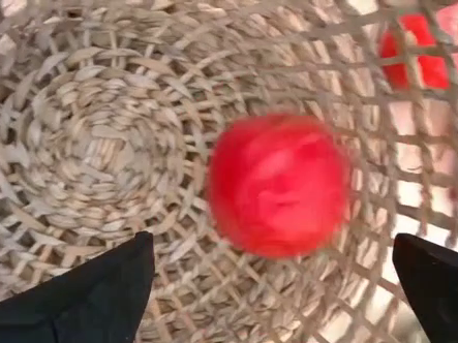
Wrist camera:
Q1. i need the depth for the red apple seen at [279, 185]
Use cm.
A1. 18.3

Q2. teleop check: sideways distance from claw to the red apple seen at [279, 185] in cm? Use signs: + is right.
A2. +0.7

